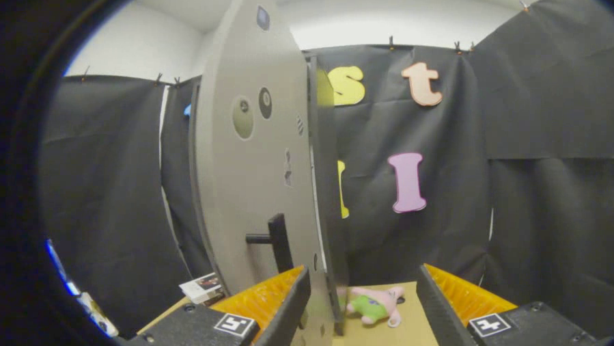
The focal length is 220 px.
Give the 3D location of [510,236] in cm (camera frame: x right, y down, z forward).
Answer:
(81.7, 29.2, 59.7)

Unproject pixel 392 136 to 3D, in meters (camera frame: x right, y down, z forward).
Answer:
(0.351, -0.182, 0.881)

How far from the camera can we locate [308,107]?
46.8 cm

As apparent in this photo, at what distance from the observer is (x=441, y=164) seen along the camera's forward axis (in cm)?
82.3

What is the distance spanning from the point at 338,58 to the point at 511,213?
111.4 cm

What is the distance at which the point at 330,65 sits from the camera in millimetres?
948

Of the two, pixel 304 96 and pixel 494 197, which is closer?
pixel 304 96

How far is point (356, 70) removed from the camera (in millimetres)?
916

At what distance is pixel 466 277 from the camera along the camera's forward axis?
778mm

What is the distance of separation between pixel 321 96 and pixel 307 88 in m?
0.049

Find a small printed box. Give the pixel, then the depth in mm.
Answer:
[201,288], 754 mm

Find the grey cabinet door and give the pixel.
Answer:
(253, 160)

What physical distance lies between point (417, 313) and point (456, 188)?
621 millimetres

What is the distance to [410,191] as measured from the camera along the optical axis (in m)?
0.856

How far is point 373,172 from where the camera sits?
910 millimetres

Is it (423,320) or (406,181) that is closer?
(423,320)

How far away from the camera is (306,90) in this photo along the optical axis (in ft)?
1.505

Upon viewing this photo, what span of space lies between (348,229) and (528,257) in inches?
31.41

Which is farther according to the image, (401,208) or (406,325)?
(401,208)
